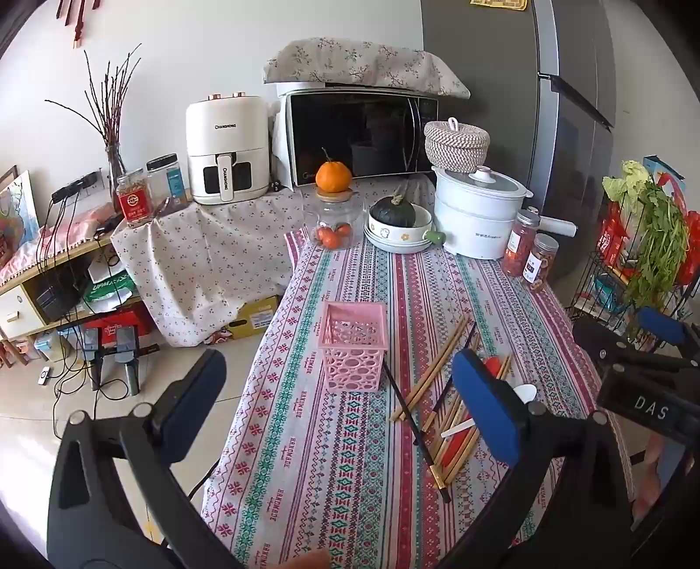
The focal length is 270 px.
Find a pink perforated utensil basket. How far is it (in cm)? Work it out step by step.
Location: (346, 364)
Endpoints: (318, 345), (387, 347)
Apparent size = sqrt((387 - 318)^2 + (347 - 345)^2) = 69 px
Real size ≈ 7.3 cm
Distance from the camera = focal length * real size / apparent size = 270 * 7.3 / 69 = 28.6 cm
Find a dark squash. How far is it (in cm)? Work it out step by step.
Location: (392, 210)
Endpoints: (369, 211), (414, 211)
Apparent size = 414 - 369 = 45 px
Real size ≈ 10.2 cm
Distance from the camera = focal length * real size / apparent size = 270 * 10.2 / 45 = 61.2 cm
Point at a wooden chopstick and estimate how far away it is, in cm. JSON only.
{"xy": [416, 388], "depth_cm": 32.5}
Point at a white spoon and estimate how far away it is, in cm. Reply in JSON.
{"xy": [526, 392], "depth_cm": 28.2}
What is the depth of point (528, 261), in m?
0.465
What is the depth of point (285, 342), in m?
0.403
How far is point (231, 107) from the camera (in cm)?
52.7
